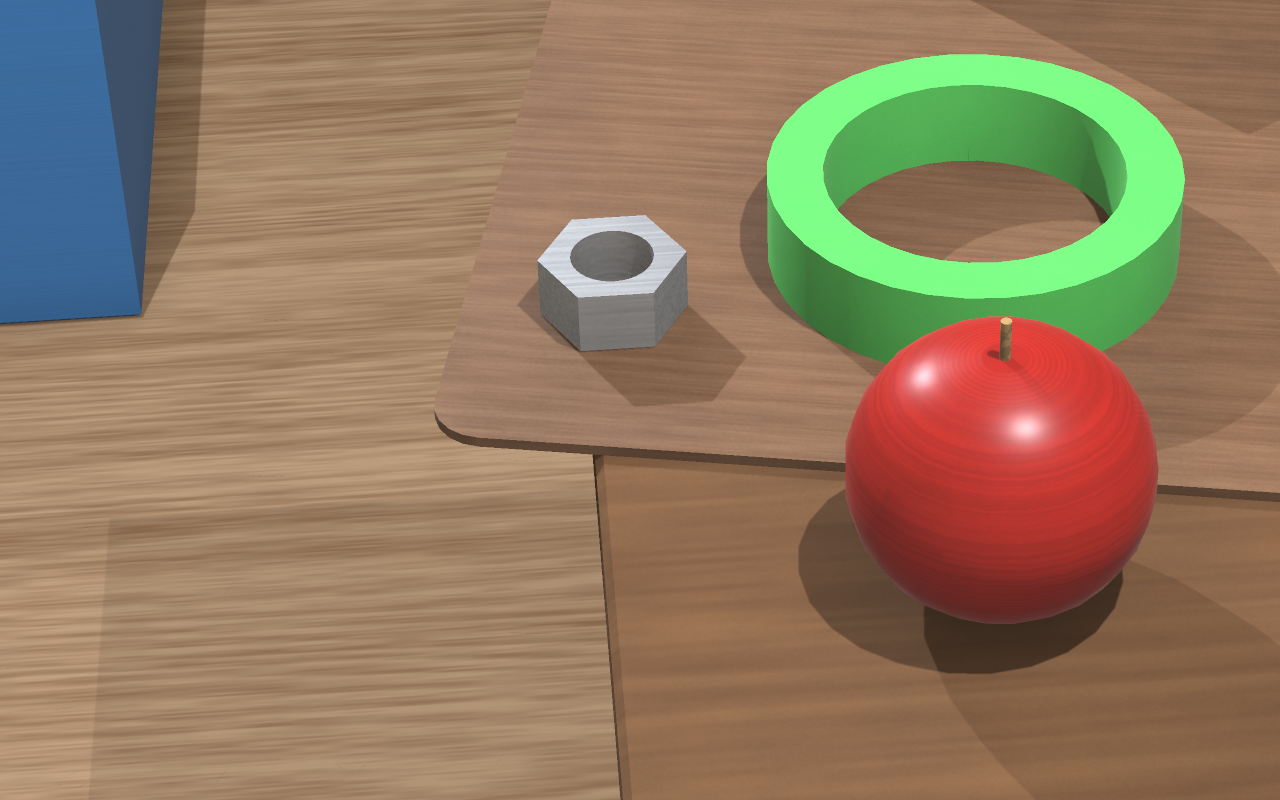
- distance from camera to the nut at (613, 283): 90 cm
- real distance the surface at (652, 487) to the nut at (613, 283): 6 cm
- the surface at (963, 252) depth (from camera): 94 cm
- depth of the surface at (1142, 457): 81 cm
